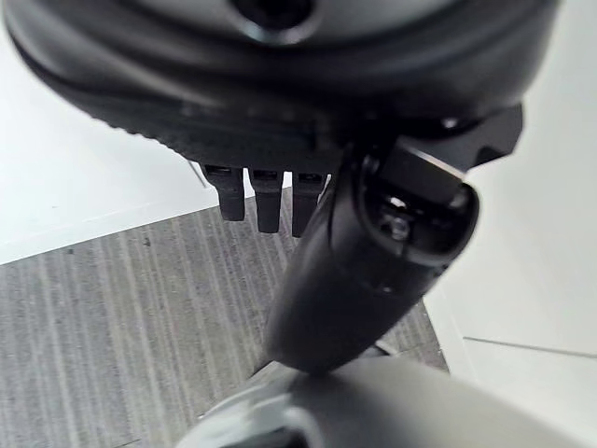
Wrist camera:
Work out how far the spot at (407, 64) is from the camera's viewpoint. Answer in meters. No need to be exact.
0.04
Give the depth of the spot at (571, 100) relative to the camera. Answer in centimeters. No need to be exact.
24
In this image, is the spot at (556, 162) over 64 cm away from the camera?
no
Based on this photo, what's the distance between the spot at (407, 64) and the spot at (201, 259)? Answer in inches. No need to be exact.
26
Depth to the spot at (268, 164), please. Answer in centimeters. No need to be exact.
8
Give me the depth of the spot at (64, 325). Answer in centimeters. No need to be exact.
60
